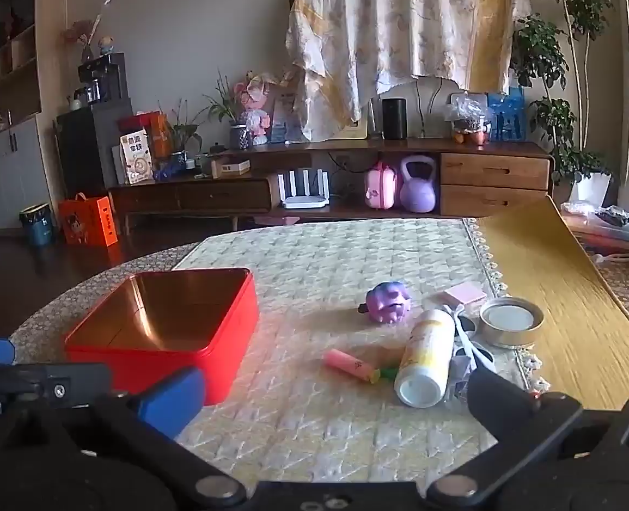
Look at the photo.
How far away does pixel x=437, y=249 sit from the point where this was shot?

65.8 centimetres

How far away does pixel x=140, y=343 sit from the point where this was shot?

47.7 centimetres

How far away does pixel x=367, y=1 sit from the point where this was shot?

171.8 centimetres

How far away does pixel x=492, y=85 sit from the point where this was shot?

167.0 centimetres

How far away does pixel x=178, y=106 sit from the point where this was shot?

236.4 centimetres

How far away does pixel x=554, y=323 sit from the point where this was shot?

42.7 centimetres

